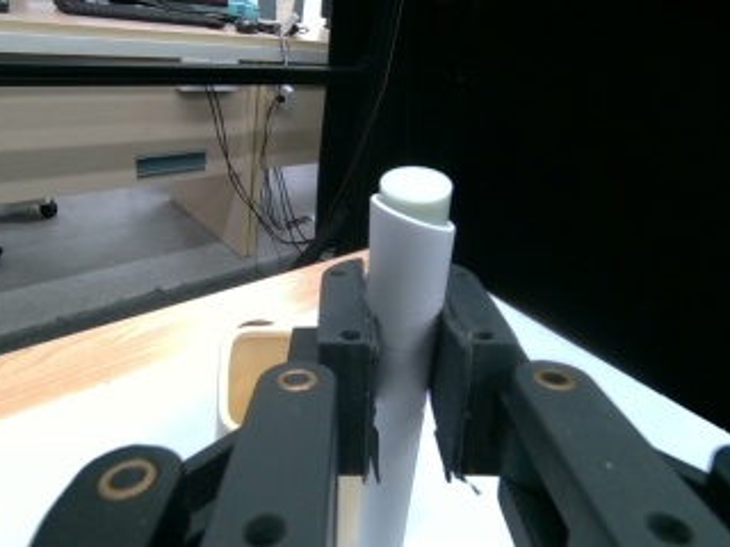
1. Does point (x=67, y=441) appear closer to the camera than point (x=147, y=343) in this picture? Write 1 for yes and 0 for no.
1
2. Does point (x=183, y=434) appear closer to the camera than point (x=585, y=197) in this picture? Write 1 for yes and 0 for no.
1
3. Does point (x=131, y=172) appear closer to the camera than point (x=393, y=472) in this picture? Write 1 for yes and 0 for no.
0
4. So how far away from us is point (x=548, y=162) in this picture (mm)? Roughly is fine.
~1273 millimeters
5. Estimate how far point (x=131, y=172) lies from point (x=548, y=162) in the physical scene. I need it in mm. Roughly is fine.
~1120 millimeters
6. Distance of point (x=147, y=343) relative to point (x=585, y=197) (mm)? Roughly is fine.
~1097 millimeters
